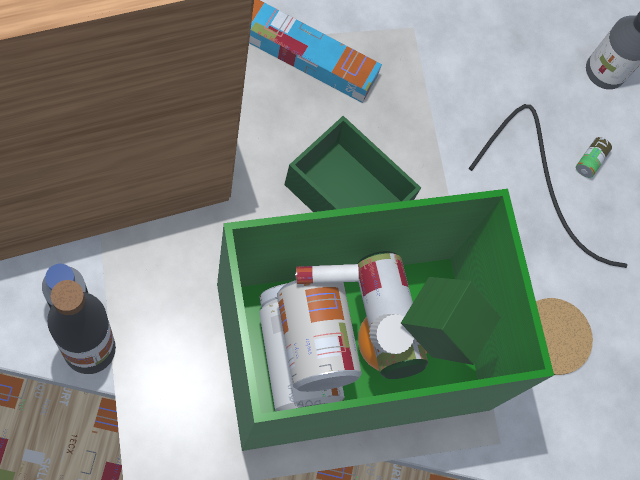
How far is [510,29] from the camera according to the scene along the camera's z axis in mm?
1360

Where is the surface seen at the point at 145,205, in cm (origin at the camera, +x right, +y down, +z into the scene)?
(-20.3, -4.0, 115.0)

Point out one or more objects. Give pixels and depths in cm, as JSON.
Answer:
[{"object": "bin", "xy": [347, 172], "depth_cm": 125.6}]

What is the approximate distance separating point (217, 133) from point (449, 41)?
1.486 ft

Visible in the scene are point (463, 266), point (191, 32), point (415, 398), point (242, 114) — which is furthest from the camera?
point (242, 114)

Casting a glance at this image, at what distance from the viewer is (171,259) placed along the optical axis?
46.94 inches

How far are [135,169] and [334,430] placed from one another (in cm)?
35.9

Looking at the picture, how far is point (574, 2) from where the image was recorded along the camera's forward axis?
1.388m

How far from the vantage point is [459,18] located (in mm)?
1355

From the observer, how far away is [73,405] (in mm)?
1782

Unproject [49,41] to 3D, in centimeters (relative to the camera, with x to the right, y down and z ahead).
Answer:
(-20.8, -15.3, 76.1)

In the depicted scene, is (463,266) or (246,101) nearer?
(463,266)

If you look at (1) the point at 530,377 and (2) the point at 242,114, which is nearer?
(1) the point at 530,377

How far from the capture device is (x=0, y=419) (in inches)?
69.20

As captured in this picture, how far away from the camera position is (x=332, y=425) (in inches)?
41.31

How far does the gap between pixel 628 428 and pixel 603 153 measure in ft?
1.159

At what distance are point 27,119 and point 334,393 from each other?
1.468 ft

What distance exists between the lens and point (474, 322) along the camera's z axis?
98.8 centimetres
